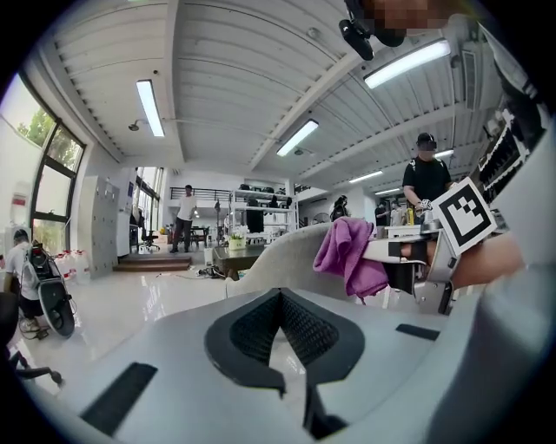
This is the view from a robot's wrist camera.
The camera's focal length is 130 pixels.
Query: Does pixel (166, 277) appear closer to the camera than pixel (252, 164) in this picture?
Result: Yep.
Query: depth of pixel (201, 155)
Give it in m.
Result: ~3.18m.
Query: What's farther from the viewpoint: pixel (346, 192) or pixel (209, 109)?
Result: Pixel (346, 192).
